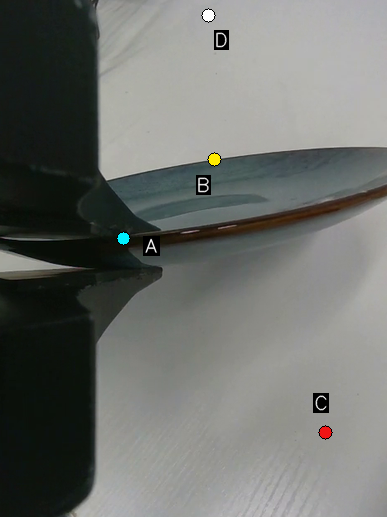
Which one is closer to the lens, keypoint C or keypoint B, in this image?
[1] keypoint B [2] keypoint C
2
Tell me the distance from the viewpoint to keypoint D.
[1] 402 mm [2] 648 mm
1
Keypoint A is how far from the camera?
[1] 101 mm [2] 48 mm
1
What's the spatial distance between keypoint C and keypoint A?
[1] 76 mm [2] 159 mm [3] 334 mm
2
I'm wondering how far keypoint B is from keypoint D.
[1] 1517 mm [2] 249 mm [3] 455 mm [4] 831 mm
2
